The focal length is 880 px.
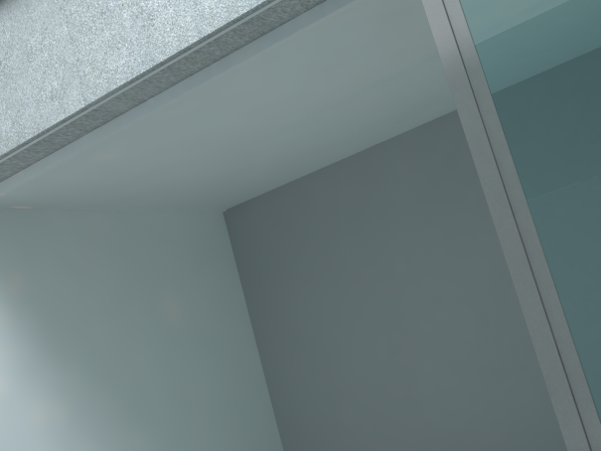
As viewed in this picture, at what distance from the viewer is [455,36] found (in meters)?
2.47

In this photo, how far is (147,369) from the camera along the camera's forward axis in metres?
4.58

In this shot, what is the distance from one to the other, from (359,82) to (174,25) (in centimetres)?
99

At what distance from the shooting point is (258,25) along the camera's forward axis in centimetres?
298

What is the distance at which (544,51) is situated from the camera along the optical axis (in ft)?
7.65

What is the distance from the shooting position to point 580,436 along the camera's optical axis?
228cm

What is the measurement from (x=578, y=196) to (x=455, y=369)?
2.49 m

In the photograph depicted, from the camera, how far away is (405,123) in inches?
182

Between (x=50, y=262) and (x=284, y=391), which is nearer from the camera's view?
(x=50, y=262)

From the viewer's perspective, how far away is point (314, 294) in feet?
16.8

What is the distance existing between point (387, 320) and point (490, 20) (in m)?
2.67

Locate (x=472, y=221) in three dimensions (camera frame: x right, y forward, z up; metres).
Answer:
(0.89, 4.57, 0.02)

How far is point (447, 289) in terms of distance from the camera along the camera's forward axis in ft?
15.3

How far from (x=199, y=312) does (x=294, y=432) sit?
91cm

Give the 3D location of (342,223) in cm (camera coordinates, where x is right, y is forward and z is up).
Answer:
(24, 501, 2)

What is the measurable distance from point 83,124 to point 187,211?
1772mm

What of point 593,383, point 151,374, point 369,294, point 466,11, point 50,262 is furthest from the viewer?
point 369,294

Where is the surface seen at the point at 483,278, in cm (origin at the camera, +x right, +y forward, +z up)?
(94, 454, -27)

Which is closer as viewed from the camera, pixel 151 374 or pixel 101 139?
pixel 101 139

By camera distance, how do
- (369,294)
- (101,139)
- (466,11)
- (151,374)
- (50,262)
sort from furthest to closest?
(369,294)
(151,374)
(50,262)
(101,139)
(466,11)

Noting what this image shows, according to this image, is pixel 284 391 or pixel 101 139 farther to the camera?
pixel 284 391

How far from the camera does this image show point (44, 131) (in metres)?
3.43

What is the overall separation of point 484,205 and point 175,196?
5.43 feet
